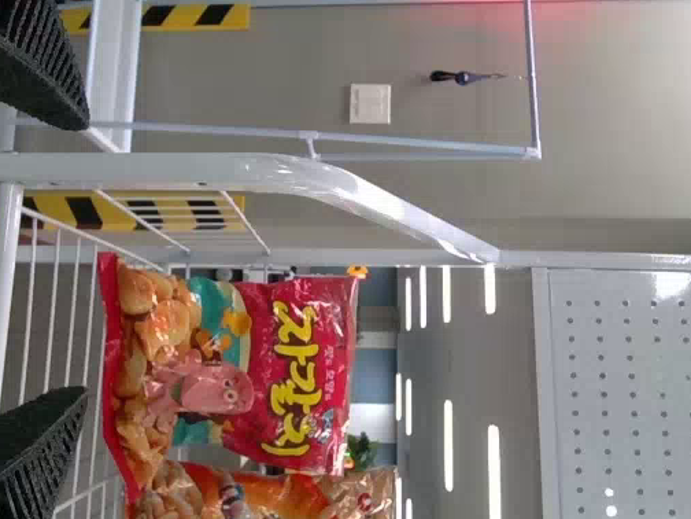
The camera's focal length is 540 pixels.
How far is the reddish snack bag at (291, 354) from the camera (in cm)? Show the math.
True size ~ 15.0 cm
Edge pixels: (282, 465), (298, 278)
Size in pixels = sqrt((298 - 282)**2 + (465 - 278)**2) = 188 px
Depth = focal length * true size / size in pixels = 540 * 15.0 / 188 = 43.1 cm
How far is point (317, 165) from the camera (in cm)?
26.4
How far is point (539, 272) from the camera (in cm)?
48.0
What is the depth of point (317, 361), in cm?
43.0
